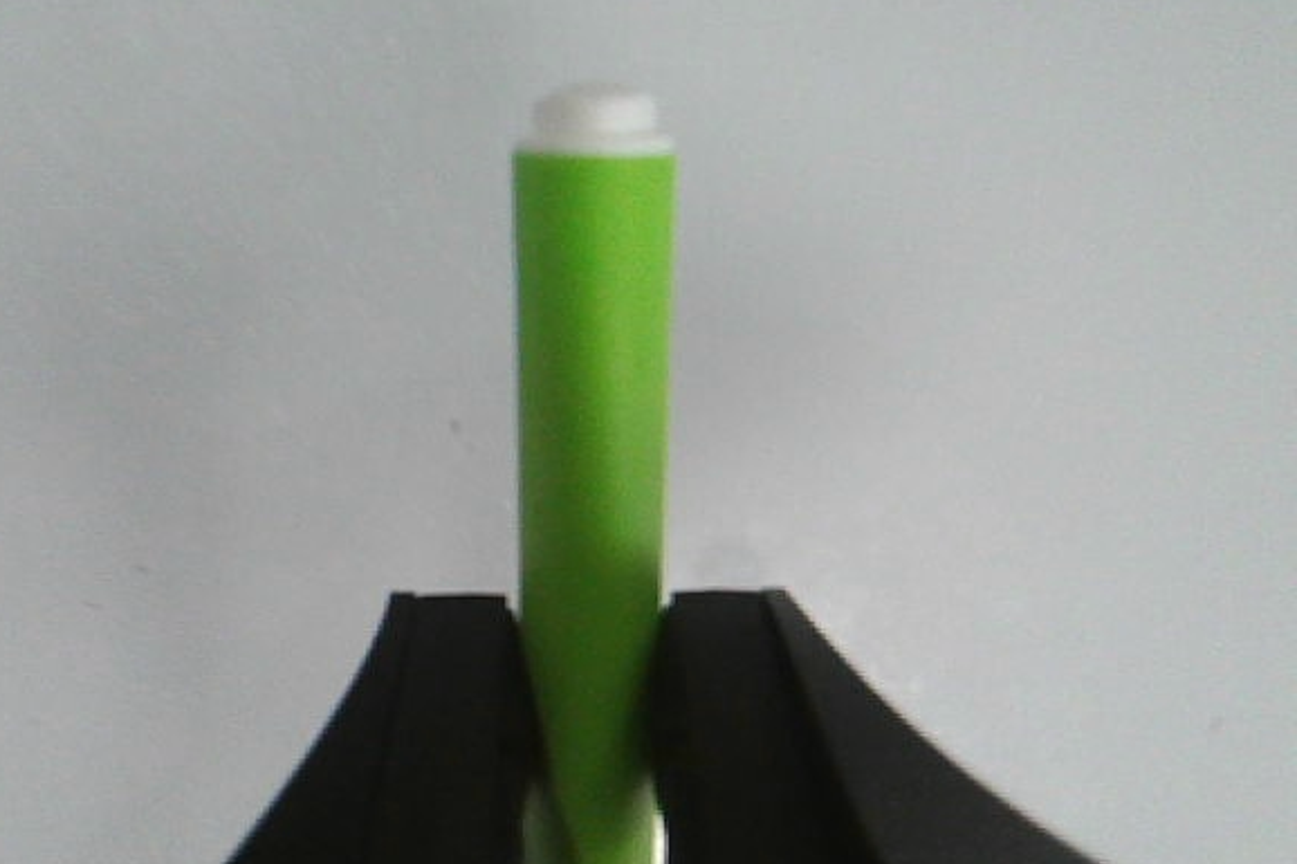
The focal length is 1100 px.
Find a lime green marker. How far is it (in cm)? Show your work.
Pixel: (593, 476)
Opposite edges: (519, 517), (665, 517)
Span in the image = 665 - 519 = 146 px
Actual span ~ 1.3 cm
Distance from the camera = focal length * actual span / span in the image = 1100 * 1.3 / 146 = 9.8 cm
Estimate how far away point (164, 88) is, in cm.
18.4
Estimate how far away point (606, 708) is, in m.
0.103
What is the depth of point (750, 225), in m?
0.188
